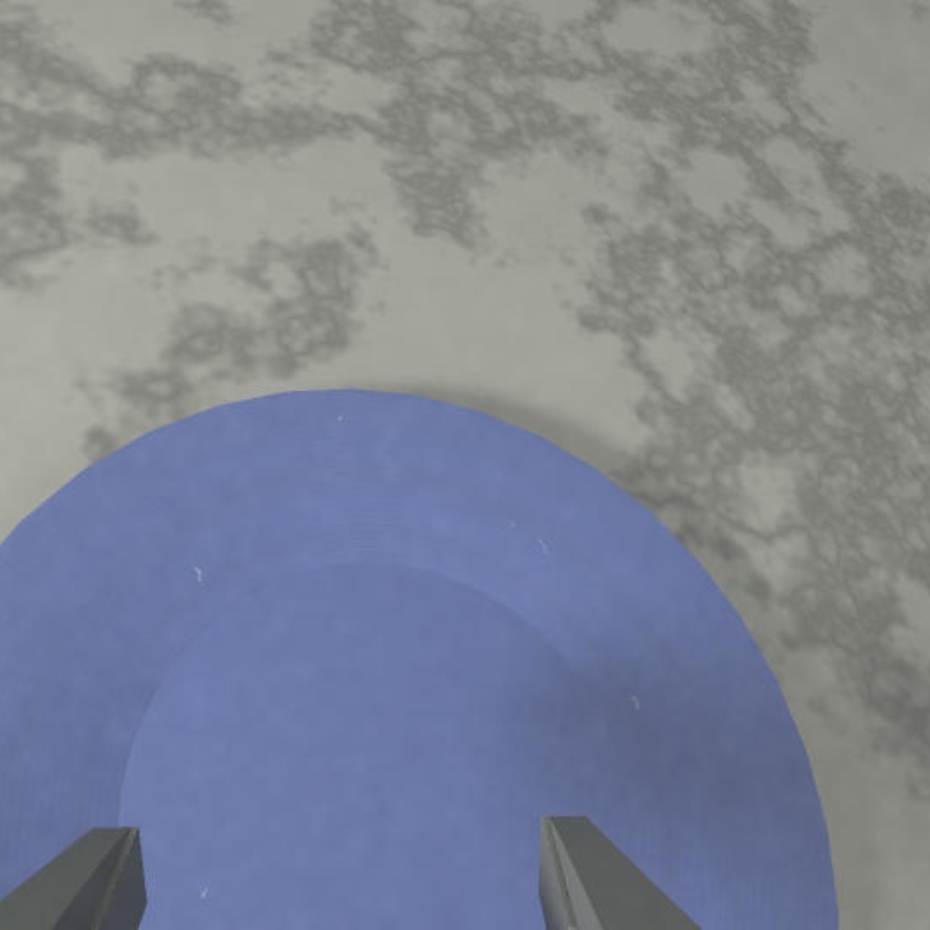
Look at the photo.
Which direction along each gripper axis, and how far, to get the fingertips on point <486, 379>?
[A] right 43 millimetres, then down 40 millimetres, then forward 195 millimetres
[B] right 43 millimetres, then up 40 millimetres, then forward 195 millimetres
[C] left 43 millimetres, then down 40 millimetres, then forward 195 millimetres
[D] left 43 millimetres, then up 40 millimetres, then forward 195 millimetres
Answer: B
Is the closest approach of the TCP's axis to the plate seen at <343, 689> within 50 millimetres?
[A] No
[B] Yes
Answer: B
How far do I need to slide sideways to line up with point <929, 851>?
[A] left 174 millimetres
[B] right 174 millimetres
Answer: B
what move, relative to the hand itself, reaches point <2, 481>
[A] right 100 millimetres, then up 25 millimetres, then forward 124 millimetres
[B] left 100 millimetres, then down 25 millimetres, then forward 124 millimetres
[C] left 100 millimetres, then up 25 millimetres, then forward 124 millimetres
[D] right 100 millimetres, then down 25 millimetres, then forward 124 millimetres
Answer: C
How far is point <929, 851> from me, looking through this camera?
[A] 280 millimetres
[B] 154 millimetres
Answer: A
